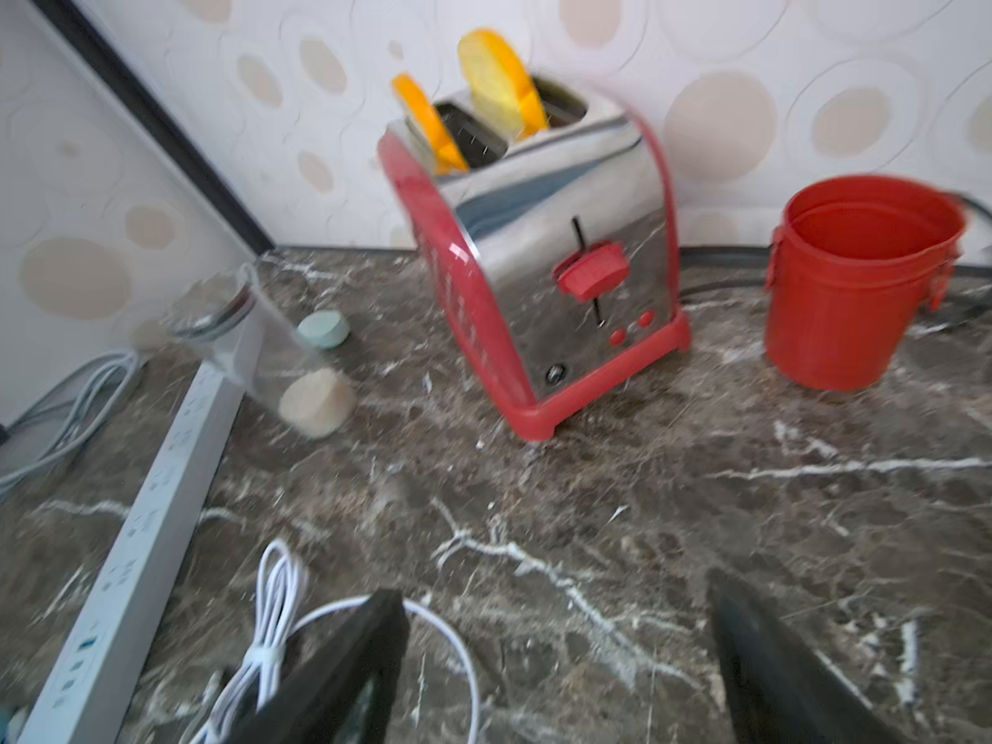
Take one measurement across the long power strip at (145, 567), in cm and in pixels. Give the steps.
Physical size ≈ 5.7 cm
Opposite edges: (109, 551), (174, 580)
Size in the image = √((174 − 109)² + (580 − 551)²) = 71 px
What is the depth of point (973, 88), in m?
0.321
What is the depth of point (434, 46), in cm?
44.1
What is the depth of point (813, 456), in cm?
29.9
